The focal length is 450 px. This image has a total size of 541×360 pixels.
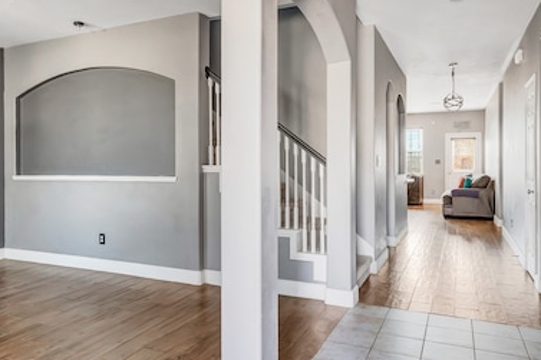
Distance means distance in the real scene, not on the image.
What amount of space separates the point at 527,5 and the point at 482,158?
31.4 feet

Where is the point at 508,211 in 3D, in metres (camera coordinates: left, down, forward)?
(-3.71, 0.46, 7.44)

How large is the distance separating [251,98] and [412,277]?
3690 mm

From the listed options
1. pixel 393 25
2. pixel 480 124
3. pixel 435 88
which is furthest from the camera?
pixel 480 124

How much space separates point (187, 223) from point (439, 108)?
10249 mm

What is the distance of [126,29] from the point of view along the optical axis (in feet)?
16.3

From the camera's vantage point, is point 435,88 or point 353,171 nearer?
point 353,171

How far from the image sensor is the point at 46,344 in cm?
326

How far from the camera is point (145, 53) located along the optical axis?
4.91 m

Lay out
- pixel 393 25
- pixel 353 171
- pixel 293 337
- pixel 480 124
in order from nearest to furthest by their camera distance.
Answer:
pixel 293 337 → pixel 353 171 → pixel 393 25 → pixel 480 124

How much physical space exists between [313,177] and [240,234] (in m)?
2.31

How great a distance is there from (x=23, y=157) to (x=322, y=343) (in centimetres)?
473

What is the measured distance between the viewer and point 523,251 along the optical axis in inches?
229

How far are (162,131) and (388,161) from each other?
10.2 feet

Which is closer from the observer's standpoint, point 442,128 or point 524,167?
point 524,167

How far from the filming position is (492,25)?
5287mm

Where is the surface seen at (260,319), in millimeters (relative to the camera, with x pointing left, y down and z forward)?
(55, 656, 2237)

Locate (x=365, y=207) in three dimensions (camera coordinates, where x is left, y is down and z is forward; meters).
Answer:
(-1.05, 0.29, 5.23)

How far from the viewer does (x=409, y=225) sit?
904 centimetres

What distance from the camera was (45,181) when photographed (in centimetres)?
559

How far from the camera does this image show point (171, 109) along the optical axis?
529cm

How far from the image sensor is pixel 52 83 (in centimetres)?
573

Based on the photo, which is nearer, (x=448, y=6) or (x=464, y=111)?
(x=448, y=6)
